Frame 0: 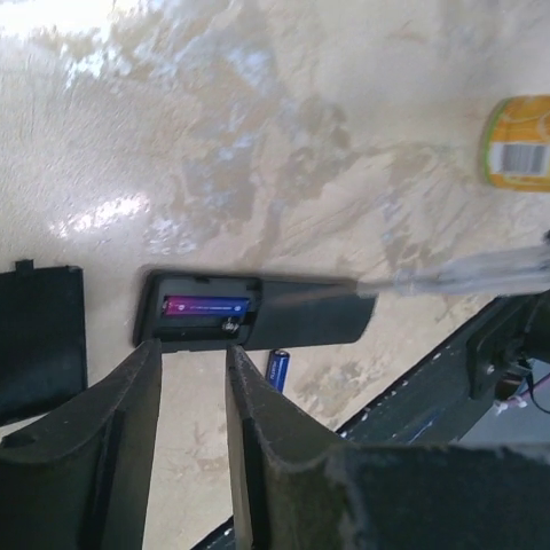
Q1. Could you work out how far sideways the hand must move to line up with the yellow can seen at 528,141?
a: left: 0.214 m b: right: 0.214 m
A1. b

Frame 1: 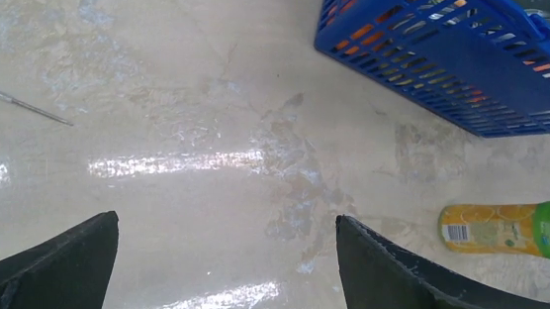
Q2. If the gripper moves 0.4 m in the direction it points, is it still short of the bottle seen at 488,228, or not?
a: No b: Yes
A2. a

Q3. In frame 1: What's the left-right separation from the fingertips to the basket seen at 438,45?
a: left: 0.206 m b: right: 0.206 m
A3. b

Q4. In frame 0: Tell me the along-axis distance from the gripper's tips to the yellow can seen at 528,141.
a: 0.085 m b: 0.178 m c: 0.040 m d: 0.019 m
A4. b

